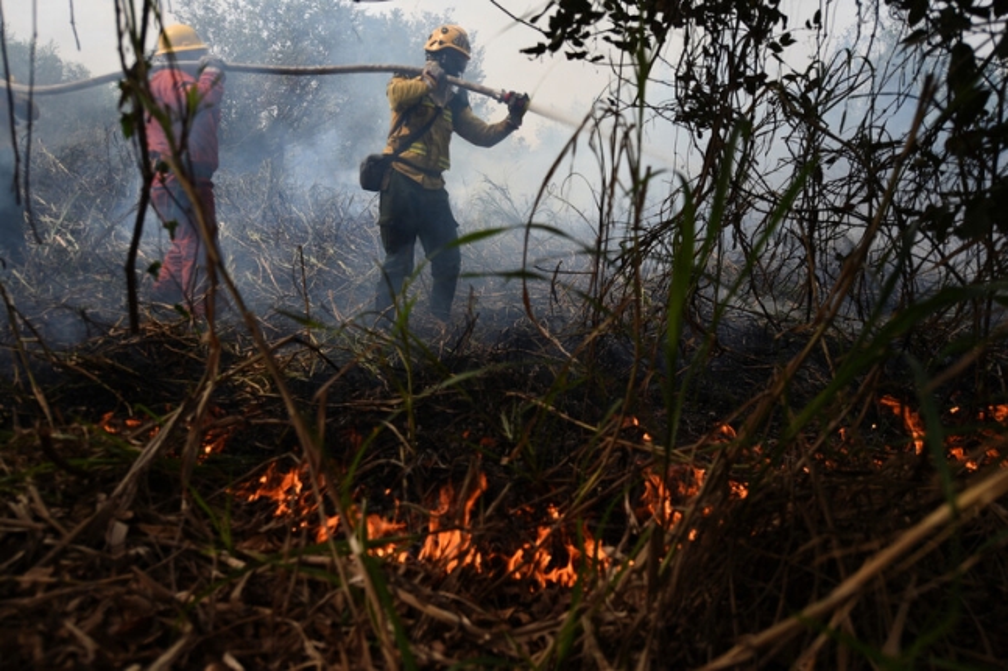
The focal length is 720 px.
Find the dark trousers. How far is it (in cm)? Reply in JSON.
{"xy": [402, 237], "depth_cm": 446.4}
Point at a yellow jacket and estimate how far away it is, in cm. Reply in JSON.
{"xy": [438, 134], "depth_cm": 451.1}
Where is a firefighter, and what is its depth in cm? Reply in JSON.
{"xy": [426, 168], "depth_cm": 444.9}
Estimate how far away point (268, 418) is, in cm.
204.6
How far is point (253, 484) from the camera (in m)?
1.843
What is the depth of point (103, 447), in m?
1.736
